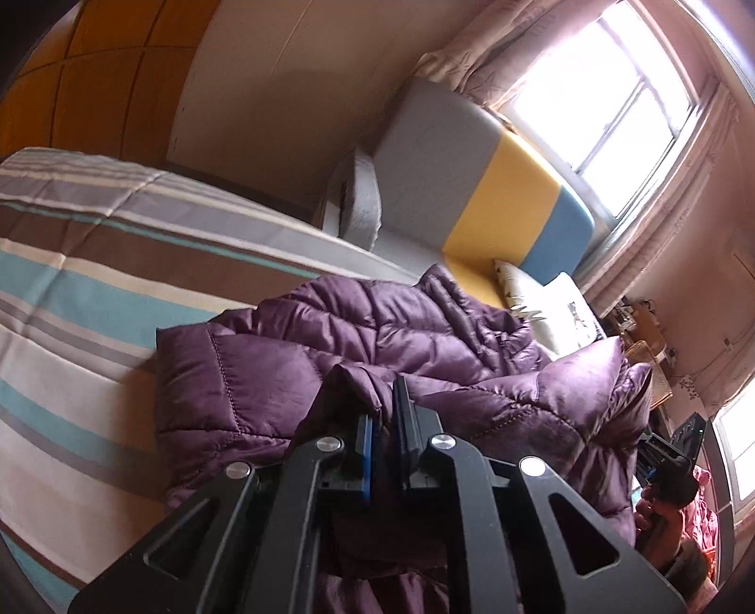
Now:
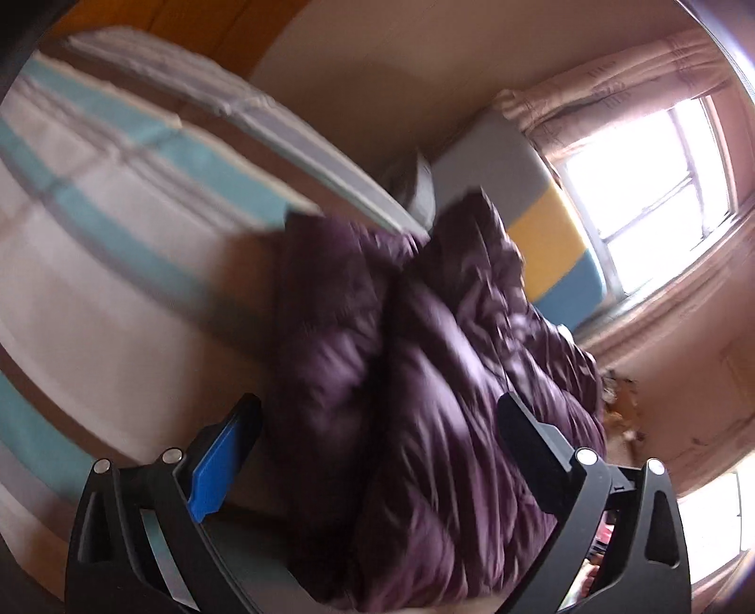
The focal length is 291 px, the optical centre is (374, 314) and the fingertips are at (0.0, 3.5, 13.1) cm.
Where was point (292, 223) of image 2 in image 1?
[159, 344]
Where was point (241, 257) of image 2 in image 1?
[135, 395]
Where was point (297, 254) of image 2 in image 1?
[163, 382]
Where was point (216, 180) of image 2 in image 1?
[100, 315]
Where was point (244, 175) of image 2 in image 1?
[124, 295]
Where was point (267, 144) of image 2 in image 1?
[151, 235]
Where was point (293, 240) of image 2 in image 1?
[159, 367]
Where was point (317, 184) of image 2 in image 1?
[209, 260]
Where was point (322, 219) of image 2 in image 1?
[181, 331]
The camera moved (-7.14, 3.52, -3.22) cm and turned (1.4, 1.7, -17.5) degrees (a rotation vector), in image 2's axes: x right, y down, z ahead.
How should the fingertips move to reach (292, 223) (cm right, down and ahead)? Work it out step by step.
Same point in image 1: (159, 344)
Lens distortion: too large to triangulate
Depth by eye ~ 15.2 cm
Right of the camera ~ -4.6 cm
Down from the camera ~ -5.1 cm
Offset = (right, down, depth) - fingertips = (-4.6, -5.1, 15.2) - (0.0, 3.5, 13.1) = (-4.6, -8.6, 2.1) cm
Between the fingers? no
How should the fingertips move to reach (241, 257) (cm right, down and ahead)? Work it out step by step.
Same point in image 1: (135, 395)
Lens distortion: too large to triangulate
Depth by eye ~ 13.8 cm
Right of the camera ~ -6.9 cm
Down from the camera ~ -3.0 cm
Offset = (right, down, depth) - fingertips = (-6.9, -3.0, 13.8) - (0.0, 3.5, 13.1) = (-6.9, -6.5, 0.7) cm
Between the fingers? no
